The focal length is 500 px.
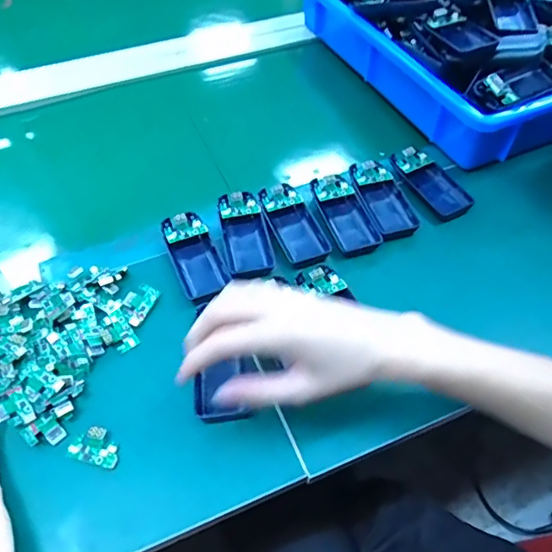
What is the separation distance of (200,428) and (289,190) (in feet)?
0.853

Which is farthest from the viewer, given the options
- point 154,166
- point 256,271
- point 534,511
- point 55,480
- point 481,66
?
point 534,511

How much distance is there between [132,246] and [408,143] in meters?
0.360

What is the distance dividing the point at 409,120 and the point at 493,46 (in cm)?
12.8

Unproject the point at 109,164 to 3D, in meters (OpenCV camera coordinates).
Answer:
(-0.223, -0.150, 0.671)

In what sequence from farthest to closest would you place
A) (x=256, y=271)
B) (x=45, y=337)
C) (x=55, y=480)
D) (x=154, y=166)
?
(x=154, y=166)
(x=256, y=271)
(x=45, y=337)
(x=55, y=480)

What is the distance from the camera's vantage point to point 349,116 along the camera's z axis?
0.696m

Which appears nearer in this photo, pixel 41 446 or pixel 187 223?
pixel 41 446

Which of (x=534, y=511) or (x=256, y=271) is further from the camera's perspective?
(x=534, y=511)

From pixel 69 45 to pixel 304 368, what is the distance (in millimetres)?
996

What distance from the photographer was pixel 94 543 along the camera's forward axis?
1.149 feet

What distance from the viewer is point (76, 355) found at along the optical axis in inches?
16.68

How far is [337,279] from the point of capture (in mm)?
463

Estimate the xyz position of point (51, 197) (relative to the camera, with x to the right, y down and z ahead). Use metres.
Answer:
(-0.297, -0.103, 0.662)

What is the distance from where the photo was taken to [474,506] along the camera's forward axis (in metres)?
1.090

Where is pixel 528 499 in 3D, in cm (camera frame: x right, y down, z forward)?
(54.9, 48.5, 108.8)

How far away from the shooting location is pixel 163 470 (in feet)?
1.282

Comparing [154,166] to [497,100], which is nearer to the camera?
[497,100]

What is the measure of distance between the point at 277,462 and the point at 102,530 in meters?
0.134

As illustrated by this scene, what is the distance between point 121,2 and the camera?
0.988m

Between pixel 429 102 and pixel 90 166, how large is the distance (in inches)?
17.20

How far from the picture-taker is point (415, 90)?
0.579 metres

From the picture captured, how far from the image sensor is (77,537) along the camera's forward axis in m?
0.352
